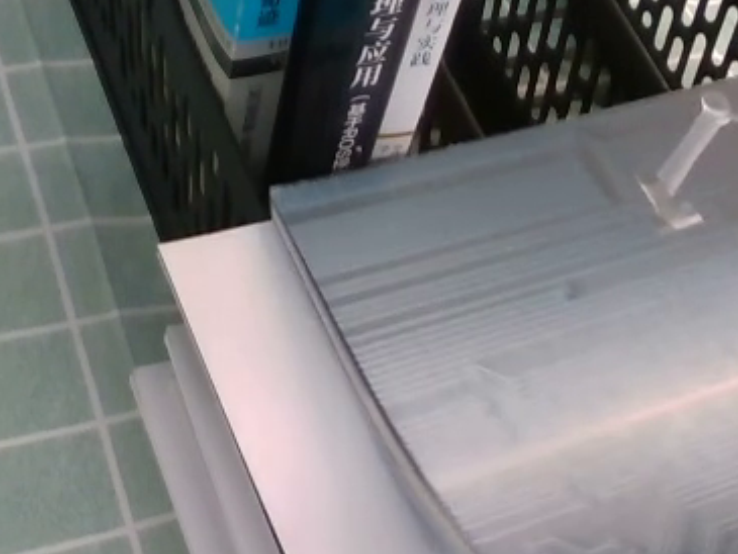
Q: Tell me the distance between the camera and the holder at pixel (140, 53).
A: approx. 435 millimetres
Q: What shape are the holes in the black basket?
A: The holes are elongated slots with rounded ends.
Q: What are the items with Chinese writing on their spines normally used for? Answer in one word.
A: Reading
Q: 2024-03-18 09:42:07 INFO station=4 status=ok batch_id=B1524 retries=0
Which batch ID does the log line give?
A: The batch ID is B1524.
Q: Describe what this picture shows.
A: A black plastic basket with some books standing in it sits behind a shiny silver-grey object and some flat pale items, with a green surface marked by pale grid lines on the left.
